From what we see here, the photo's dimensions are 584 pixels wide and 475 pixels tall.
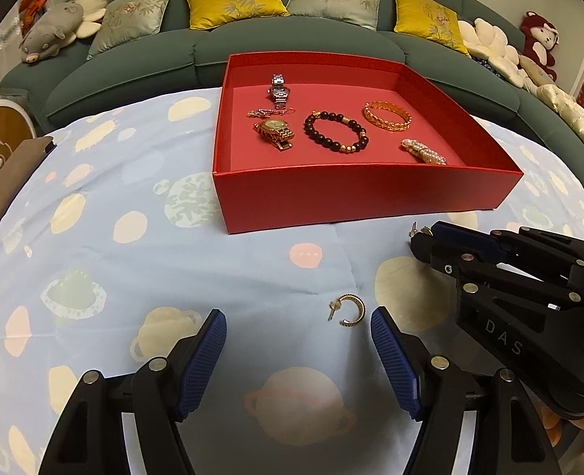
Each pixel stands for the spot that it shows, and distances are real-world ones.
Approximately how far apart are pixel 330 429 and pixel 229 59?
1.104ft

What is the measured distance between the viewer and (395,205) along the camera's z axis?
0.507ft

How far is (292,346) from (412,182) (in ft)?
0.378

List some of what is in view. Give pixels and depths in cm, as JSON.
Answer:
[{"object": "red tray", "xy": [359, 195], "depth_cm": 14.1}, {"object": "green sofa", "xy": [298, 44], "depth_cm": 61.3}]

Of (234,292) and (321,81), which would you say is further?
(321,81)

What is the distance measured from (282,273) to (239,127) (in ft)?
0.505

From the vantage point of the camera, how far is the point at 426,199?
6.05 inches

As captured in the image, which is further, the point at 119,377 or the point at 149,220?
the point at 149,220

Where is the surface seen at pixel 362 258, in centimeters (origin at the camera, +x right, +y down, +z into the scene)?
(4.2, 1.2, 14.7)

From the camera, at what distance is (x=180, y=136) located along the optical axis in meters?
0.214

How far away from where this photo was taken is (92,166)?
0.193m

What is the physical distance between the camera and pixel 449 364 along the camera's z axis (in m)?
0.065

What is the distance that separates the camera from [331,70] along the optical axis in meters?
0.277

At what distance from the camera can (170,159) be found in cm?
19.4

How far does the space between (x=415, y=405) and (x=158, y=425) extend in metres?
0.074

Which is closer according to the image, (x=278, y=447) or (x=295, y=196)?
(x=278, y=447)

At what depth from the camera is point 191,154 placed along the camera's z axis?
0.647 ft

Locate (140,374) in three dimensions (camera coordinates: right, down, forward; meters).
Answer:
(-0.051, 0.045, 0.064)
